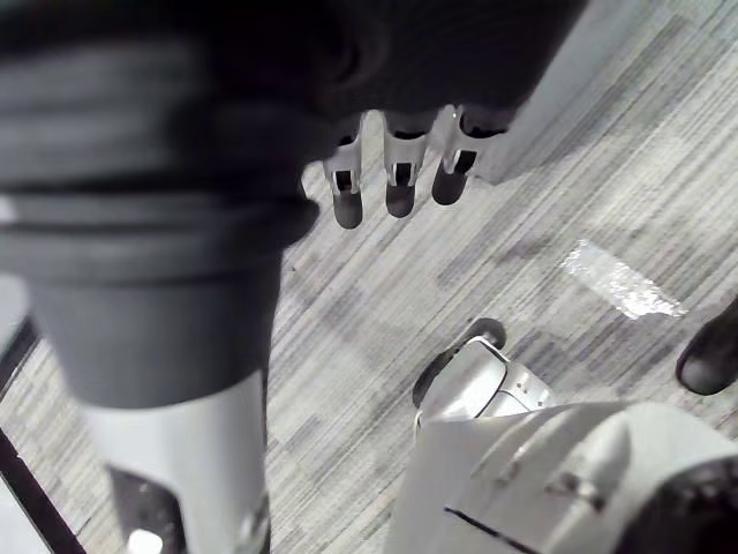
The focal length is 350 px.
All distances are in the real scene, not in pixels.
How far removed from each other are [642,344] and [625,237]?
16.3 centimetres

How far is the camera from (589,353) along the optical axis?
0.536 m

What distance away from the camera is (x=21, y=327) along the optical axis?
780 mm

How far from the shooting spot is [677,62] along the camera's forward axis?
503mm

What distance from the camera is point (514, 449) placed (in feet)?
0.454

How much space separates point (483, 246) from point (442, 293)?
0.341 feet

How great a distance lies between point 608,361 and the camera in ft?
1.737

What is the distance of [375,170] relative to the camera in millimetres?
631

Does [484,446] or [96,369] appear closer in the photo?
[96,369]

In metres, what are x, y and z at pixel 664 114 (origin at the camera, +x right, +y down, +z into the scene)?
(0.453, -0.260, 0.508)

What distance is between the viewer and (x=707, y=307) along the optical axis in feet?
1.624

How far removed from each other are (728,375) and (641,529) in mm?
595

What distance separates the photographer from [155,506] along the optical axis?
0.081 m

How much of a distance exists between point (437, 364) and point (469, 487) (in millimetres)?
459

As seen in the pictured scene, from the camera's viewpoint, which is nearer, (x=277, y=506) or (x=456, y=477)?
(x=456, y=477)

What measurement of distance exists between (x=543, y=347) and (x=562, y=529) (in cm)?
51.4

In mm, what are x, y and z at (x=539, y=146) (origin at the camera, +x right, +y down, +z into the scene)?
(289, -232, 558)

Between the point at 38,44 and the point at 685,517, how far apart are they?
0.156 meters

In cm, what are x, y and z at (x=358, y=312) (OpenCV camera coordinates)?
(-0.2, 4.0, 64.2)

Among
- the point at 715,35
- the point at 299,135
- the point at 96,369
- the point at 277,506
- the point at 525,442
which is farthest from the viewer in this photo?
the point at 277,506

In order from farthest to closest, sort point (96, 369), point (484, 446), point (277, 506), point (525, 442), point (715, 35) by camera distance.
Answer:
point (277, 506)
point (715, 35)
point (484, 446)
point (525, 442)
point (96, 369)

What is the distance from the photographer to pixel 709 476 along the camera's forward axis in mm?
84

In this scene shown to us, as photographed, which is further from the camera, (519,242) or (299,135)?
(519,242)
